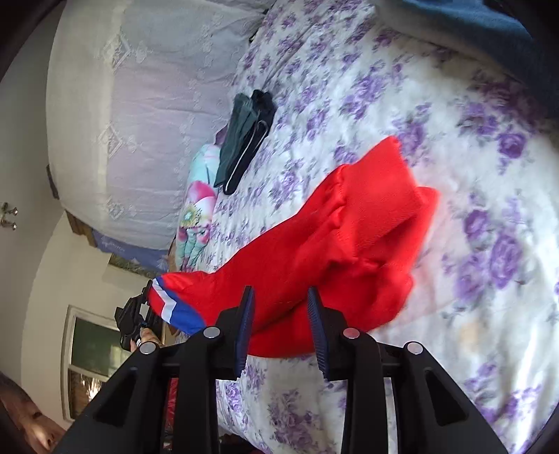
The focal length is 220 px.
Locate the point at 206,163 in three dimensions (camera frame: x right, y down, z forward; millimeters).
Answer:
(-289, -290, 769)

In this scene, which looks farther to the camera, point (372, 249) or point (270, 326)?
point (270, 326)

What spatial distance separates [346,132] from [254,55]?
1.784ft

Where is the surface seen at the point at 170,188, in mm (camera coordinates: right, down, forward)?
(-574, -262, 995)

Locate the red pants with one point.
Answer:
(342, 230)

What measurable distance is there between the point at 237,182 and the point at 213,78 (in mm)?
429

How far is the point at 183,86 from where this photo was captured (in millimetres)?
588

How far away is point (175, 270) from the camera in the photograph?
1.011 meters

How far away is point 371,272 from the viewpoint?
0.114m

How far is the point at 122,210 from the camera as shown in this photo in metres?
1.016

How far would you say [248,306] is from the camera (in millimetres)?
100

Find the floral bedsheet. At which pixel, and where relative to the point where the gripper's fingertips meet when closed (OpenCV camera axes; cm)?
(454, 314), offset (8.4, 0.1, -5.5)

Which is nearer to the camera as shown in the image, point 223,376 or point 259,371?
point 223,376

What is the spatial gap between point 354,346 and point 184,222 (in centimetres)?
68.3

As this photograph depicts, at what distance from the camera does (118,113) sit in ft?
2.000

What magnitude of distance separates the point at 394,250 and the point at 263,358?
187mm

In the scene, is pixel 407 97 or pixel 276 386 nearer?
pixel 407 97

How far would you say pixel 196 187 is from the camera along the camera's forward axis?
70.7 cm

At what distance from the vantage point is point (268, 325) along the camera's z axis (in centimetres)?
19.1
